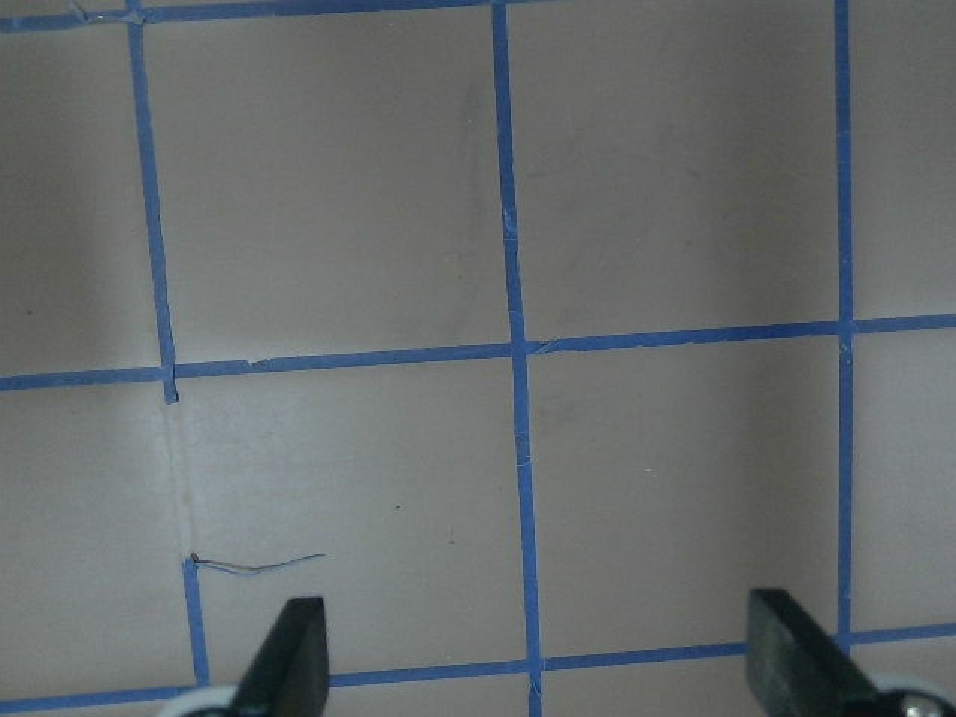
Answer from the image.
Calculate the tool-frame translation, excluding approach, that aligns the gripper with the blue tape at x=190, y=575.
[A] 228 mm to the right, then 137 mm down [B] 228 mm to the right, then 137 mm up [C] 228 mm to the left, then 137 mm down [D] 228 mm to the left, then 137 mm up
C
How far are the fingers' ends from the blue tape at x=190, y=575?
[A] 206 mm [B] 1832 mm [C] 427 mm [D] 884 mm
C
